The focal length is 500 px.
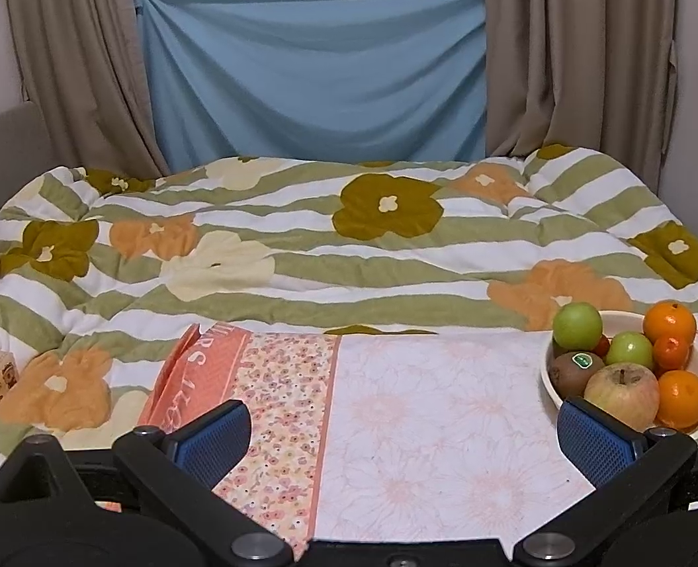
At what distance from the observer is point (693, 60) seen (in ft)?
3.67

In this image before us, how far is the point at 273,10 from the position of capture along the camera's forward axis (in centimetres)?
142.0

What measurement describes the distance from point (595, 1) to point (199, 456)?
4.915ft

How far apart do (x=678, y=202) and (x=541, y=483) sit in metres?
1.39

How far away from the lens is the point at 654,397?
358mm

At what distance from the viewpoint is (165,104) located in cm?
157.3

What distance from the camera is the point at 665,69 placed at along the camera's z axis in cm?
121.1

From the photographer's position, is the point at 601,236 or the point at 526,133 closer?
the point at 601,236

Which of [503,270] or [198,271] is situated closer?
[503,270]

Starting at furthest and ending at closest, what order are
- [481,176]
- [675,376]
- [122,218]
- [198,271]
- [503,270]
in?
[481,176], [122,218], [198,271], [503,270], [675,376]

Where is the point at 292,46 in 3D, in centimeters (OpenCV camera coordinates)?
(-20.3, -77.6, 149.0)

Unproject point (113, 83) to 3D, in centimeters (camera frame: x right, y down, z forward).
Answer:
(-77.1, -63.5, 136.6)

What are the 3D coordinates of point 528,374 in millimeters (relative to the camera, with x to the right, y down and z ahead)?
(185, 95, 484)

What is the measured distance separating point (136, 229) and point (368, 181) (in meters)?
0.59

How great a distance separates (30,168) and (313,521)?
1.50 m

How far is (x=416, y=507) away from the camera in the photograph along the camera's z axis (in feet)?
1.22

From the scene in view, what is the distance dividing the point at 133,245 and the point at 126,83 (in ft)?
2.21

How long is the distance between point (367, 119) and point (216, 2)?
0.66m

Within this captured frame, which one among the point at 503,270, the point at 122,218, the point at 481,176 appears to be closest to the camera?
the point at 503,270

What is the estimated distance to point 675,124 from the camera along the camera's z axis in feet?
4.22

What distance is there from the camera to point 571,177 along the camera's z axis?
3.977ft

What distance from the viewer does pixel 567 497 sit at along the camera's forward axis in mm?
358

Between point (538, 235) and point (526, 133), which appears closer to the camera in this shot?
point (538, 235)
